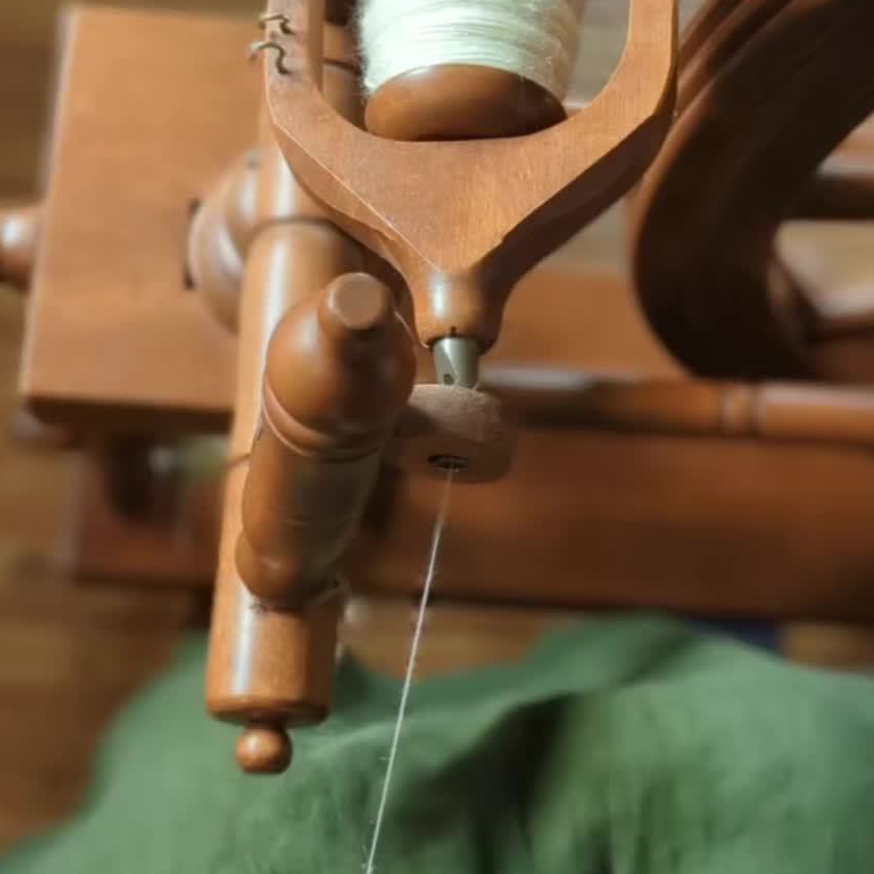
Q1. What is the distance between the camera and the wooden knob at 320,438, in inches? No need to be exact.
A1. About 26 inches.

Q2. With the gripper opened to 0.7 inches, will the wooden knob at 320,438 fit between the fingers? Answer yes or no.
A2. No.

